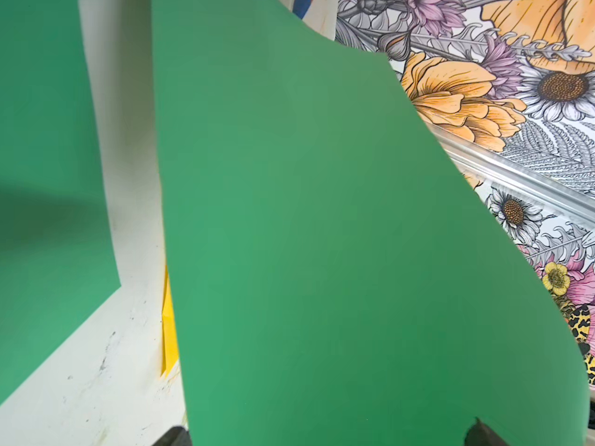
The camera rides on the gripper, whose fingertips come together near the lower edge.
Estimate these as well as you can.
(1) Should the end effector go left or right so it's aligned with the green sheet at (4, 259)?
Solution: The green sheet at (4, 259)? left.
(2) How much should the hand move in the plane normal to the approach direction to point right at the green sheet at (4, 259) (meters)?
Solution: Move the gripper 0.089 meters left and 0.051 meters up.
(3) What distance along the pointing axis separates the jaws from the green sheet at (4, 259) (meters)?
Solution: Around 0.015 meters forward.
